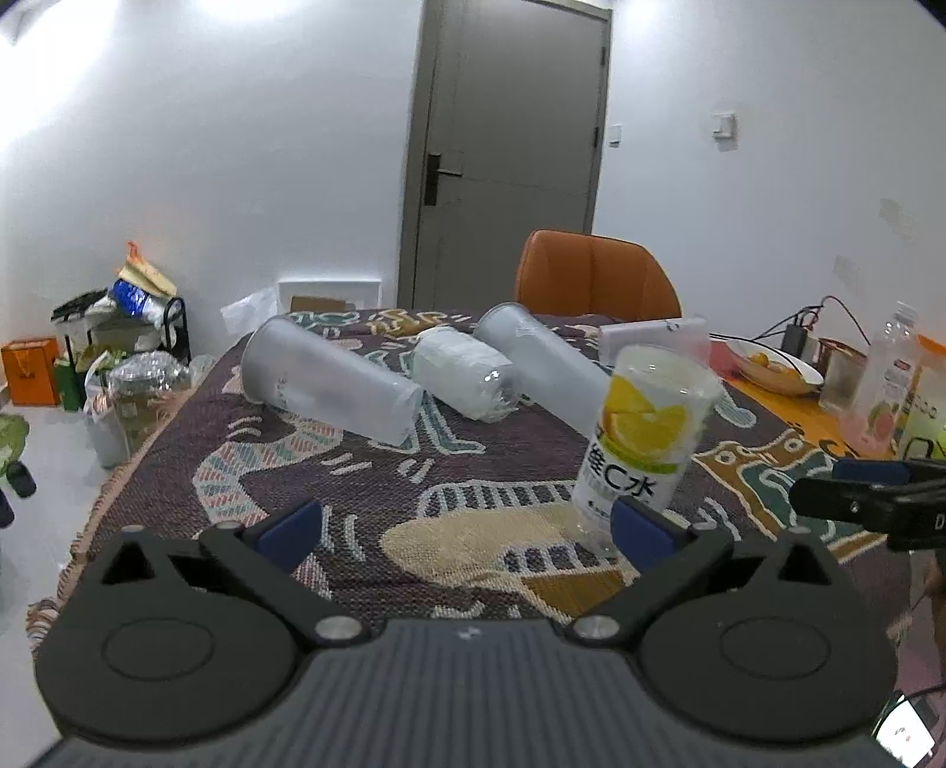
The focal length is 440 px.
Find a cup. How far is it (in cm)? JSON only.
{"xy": [290, 369], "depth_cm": 34.8}
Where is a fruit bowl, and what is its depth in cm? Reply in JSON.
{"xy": [793, 385], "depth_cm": 57.3}
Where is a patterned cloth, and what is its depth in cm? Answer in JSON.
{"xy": [458, 521], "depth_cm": 28.2}
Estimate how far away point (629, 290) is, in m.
1.05
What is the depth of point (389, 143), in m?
1.58
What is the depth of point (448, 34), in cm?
139.9
